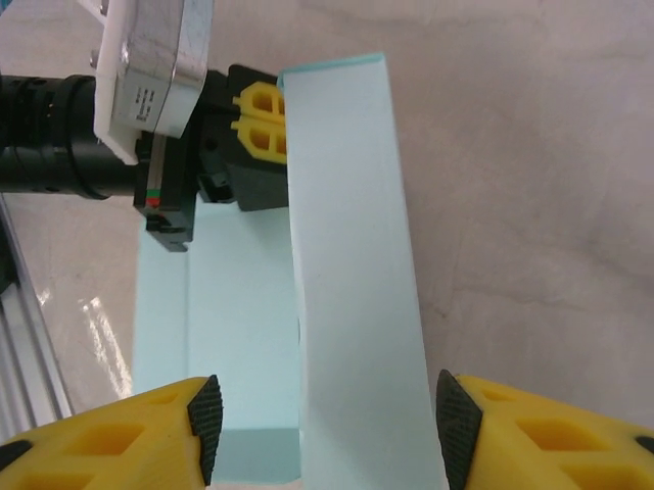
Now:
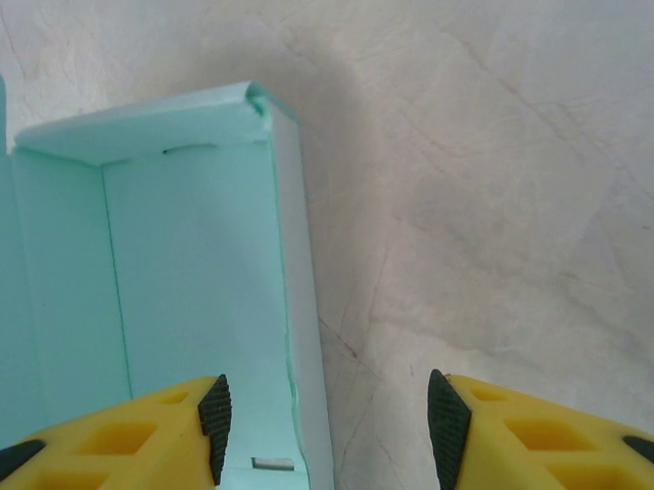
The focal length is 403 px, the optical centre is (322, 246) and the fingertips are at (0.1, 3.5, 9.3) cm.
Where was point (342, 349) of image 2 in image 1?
[434, 313]
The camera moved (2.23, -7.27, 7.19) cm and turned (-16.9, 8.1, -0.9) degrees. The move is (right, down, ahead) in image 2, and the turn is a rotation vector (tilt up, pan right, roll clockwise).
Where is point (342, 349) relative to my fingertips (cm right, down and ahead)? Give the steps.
In image 1: (434, 313)
Lens distortion: small
Corrected for the turn = (434, 313) rotated by (16.9, -8.1, 0.9) degrees = (374, 194)
Parallax in y = 194 - 349 = -155 px
Pixels from centre = 194 - 246 = -52 px
Depth = (focal length * move down - pixels from centre * move ahead) / parallax = (403 * (-7.27) - (-52) * 7.19) / (-155) = (-2929.81 - (-373.88)) / (-155) = -2555.93 / (-155) = 16.5 cm
Right of the camera = (x - centre x) * depth / focal length = (342 - 322) * 16.5 / 403 = 0.8 cm
Down from the camera = (y - centre y) * depth / focal length = (349 - 246) * 16.5 / 403 = 4.2 cm
Offset = (right, down, depth) - fingertips = (0.8, 4.2, 16.5) - (0.1, 3.5, 9.3) = (0.7, 0.7, 7.2) cm
Would closing now pinch that exact spot? no
